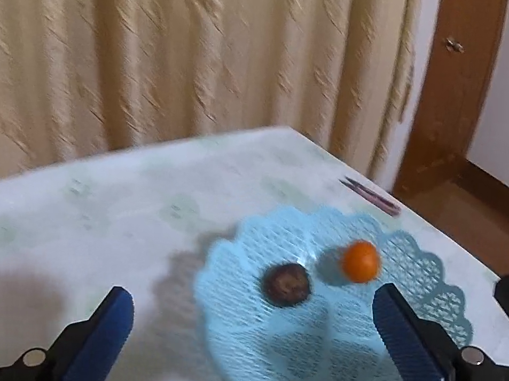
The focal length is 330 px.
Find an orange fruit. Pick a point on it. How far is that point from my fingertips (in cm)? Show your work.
Where the fingertips would meet: pixel (252, 283), depth ≈ 13.1 cm
Orange fruit: pixel (361, 261), depth ≈ 27.6 cm
Ahead = object depth - fingertip depth = 27.6 - 13.1 = 14.5 cm
Right of the fingertips ≈ 9.7 cm
Down from the fingertips ≈ 2.1 cm
Straight-line distance = √(ahead² + right² + down²) = √(14.5² + 9.7² + 2.1²) = 17.6 cm
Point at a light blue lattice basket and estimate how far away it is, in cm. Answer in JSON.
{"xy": [314, 367], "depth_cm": 22.9}
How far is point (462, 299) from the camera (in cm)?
22.0
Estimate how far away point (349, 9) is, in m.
0.720
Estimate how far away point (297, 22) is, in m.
0.692
